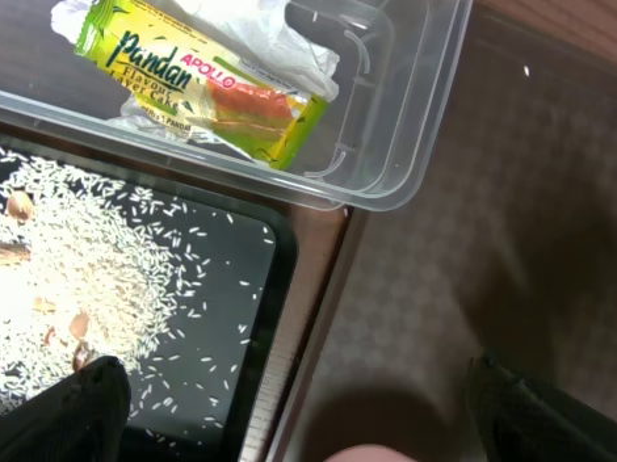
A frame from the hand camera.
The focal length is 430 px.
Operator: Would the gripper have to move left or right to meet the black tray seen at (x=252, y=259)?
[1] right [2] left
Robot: 2
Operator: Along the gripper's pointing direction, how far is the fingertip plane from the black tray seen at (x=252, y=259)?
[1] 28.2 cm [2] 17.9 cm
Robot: 2
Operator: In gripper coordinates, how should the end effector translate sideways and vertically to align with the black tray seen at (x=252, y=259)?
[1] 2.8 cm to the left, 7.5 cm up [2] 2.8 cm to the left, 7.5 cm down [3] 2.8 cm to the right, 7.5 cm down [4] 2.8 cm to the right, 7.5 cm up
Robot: 2
